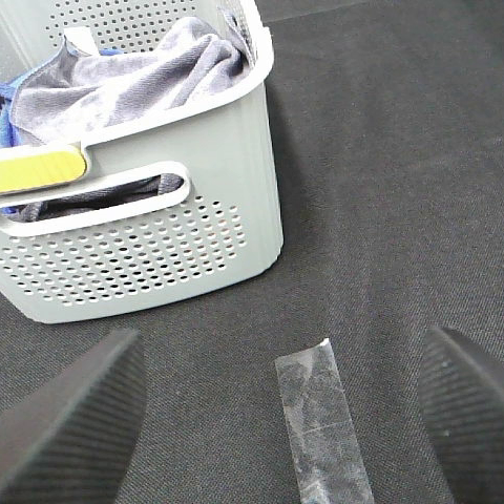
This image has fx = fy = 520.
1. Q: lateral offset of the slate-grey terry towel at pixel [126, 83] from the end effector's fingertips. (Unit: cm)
About 12.6 centimeters left.
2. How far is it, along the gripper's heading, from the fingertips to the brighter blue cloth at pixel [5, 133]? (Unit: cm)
Approximately 36.5 centimeters.
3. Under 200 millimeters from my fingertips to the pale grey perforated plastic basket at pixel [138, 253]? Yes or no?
no
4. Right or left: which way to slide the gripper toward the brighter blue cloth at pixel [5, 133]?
Should be left.
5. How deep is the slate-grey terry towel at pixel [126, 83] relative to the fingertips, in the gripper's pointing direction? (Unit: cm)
Around 35.6 centimeters to go.
